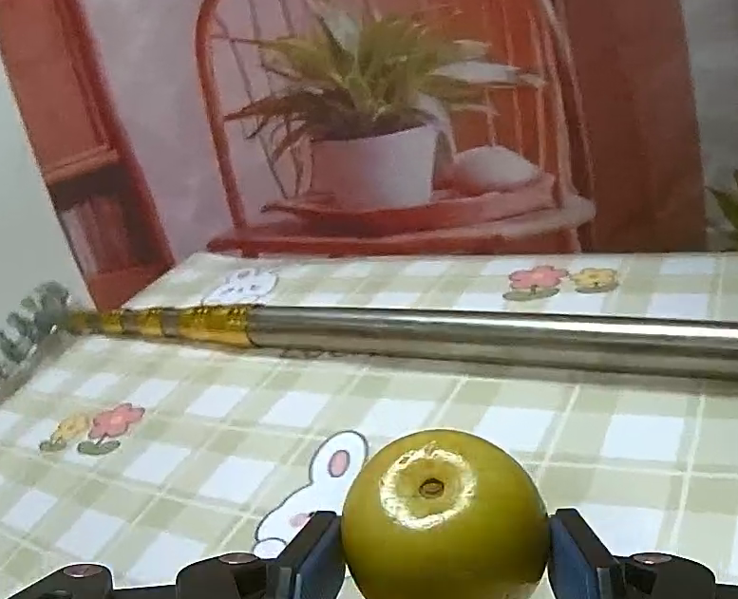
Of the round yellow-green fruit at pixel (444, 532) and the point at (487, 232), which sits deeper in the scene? point at (487, 232)
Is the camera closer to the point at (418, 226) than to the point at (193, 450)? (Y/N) N
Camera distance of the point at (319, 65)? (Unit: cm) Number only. 72.7
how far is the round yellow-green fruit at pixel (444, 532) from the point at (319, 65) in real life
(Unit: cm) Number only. 67.5
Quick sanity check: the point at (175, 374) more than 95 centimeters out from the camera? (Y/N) N
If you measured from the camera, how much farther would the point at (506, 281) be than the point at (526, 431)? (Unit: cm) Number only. 15.7
